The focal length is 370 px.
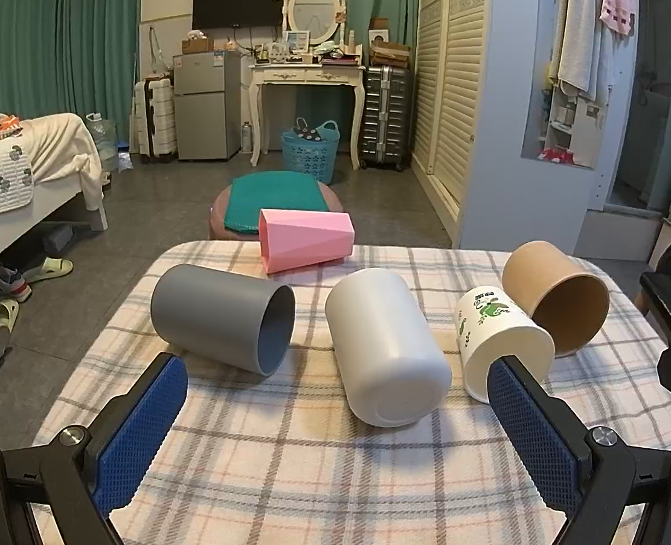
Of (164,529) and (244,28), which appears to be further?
(244,28)

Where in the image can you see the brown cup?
(555,298)

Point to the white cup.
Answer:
[386,347]

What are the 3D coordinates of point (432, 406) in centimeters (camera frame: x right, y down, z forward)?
(6.3, 8.8, 22.6)

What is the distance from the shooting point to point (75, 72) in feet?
8.113

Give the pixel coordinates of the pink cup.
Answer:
(305, 239)

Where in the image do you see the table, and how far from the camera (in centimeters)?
[290,504], 18.8 centimeters

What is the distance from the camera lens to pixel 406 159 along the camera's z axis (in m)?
2.538

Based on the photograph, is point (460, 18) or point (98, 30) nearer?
point (460, 18)

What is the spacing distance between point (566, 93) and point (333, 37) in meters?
1.795

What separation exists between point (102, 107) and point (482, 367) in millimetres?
3652

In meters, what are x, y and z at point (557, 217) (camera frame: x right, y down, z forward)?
(0.965, -0.225, 1.394)

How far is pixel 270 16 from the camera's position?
87.59 inches

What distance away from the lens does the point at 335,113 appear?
2482 millimetres

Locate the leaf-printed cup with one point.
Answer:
(501, 347)

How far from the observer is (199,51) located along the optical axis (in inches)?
83.98

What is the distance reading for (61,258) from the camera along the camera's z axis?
4.386 ft

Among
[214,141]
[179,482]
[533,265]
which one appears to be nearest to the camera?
[179,482]

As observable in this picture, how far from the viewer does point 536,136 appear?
1229 millimetres

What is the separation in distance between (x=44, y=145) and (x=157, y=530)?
148.3cm

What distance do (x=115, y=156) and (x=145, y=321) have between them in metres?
2.743

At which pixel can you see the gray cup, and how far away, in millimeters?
(223,316), 247 millimeters

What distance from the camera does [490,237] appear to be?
1.472 metres
